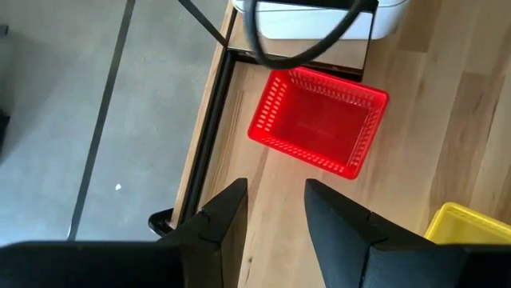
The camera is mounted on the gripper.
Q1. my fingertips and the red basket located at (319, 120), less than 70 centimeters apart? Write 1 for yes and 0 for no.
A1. 1

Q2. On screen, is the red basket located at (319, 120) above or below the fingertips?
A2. above

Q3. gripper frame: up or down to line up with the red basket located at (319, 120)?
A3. down

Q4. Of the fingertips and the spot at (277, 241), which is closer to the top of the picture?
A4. the fingertips

